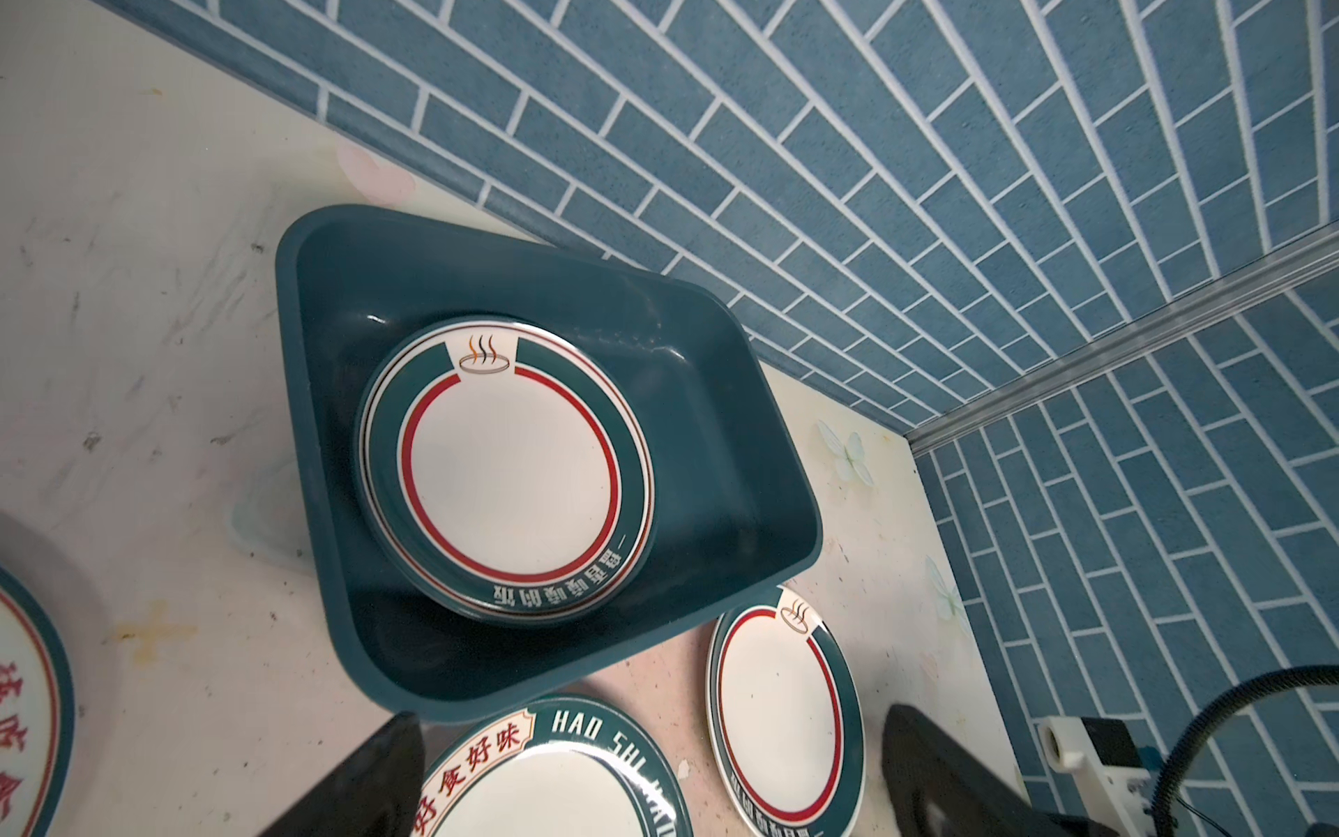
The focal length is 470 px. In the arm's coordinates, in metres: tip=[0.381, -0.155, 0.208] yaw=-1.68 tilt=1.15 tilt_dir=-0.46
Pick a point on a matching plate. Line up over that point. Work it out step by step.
Matching plate: pixel (499, 451)
Going straight down, the gripper lands at: (398, 759)
Offset right in the image ≈ 0.015 m
Offset up in the image ≈ 0.162 m
Image right, in the arm's axes = (cos(yaw), sin(yaw)) = (cos(-1.68), sin(-1.68)) = (-0.109, -0.994)
Image up, in the arm's axes = (-sin(yaw), cos(yaw)) = (0.994, -0.109)
Move = offset right × image right + offset up × image up = 0.015 × (-0.109, -0.994) + 0.162 × (0.994, -0.109) = (0.159, -0.033) m
Goal = tip + move = (0.381, -0.155) + (0.159, -0.033) = (0.540, -0.188) m
Length of the move = √(0.159² + (-0.033)²) = 0.162 m
Lined up before the move (within 0.02 m)? 0.162 ≥ 0.02, so no
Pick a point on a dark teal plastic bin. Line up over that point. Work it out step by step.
Dark teal plastic bin: pixel (374, 271)
Going straight down, the gripper lands at: (398, 759)
Offset right in the image ≈ -0.084 m
Offset up in the image ≈ 0.226 m
Image right, in the arm's axes = (cos(yaw), sin(yaw)) = (cos(-1.68), sin(-1.68)) = (-0.109, -0.994)
Image up, in the arm's axes = (-sin(yaw), cos(yaw)) = (0.994, -0.109)
Move = offset right × image right + offset up × image up = -0.084 × (-0.109, -0.994) + 0.226 × (0.994, -0.109) = (0.234, 0.059) m
Goal = tip + move = (0.381, -0.155) + (0.234, 0.059) = (0.615, -0.096) m
Length of the move = √(0.234² + 0.059²) = 0.241 m
Lined up before the move (within 0.02 m)? 0.241 ≥ 0.02, so no
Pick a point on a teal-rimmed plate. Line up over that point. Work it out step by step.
Teal-rimmed plate: pixel (783, 704)
Going straight down, the gripper lands at: (398, 759)
Offset right in the image ≈ 0.283 m
Offset up in the image ≈ 0.038 m
Image right, in the arm's axes = (cos(yaw), sin(yaw)) = (cos(-1.68), sin(-1.68)) = (-0.109, -0.994)
Image up, in the arm's axes = (-sin(yaw), cos(yaw)) = (0.994, -0.109)
Move = offset right × image right + offset up × image up = 0.283 × (-0.109, -0.994) + 0.038 × (0.994, -0.109) = (0.007, -0.285) m
Goal = tip + move = (0.381, -0.155) + (0.007, -0.285) = (0.388, -0.440) m
Length of the move = √(0.007² + (-0.285)²) = 0.285 m
Lined up before the move (within 0.02 m)? 0.285 ≥ 0.02, so no
